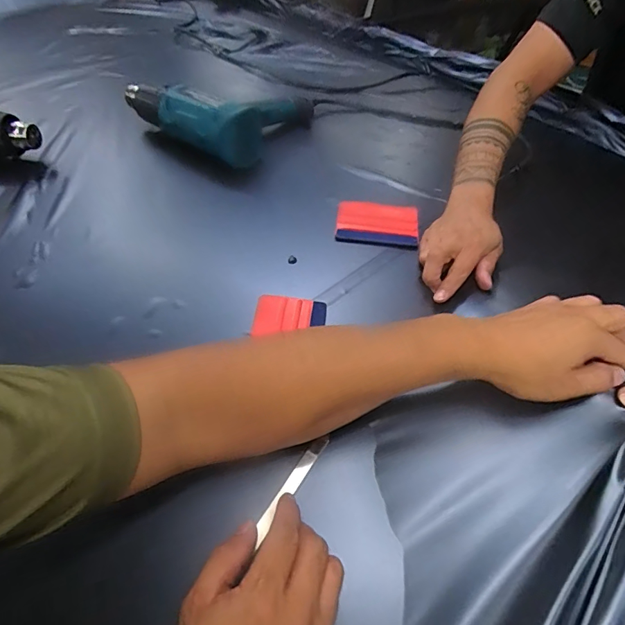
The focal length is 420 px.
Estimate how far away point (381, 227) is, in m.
0.518
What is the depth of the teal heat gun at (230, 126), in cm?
65.5
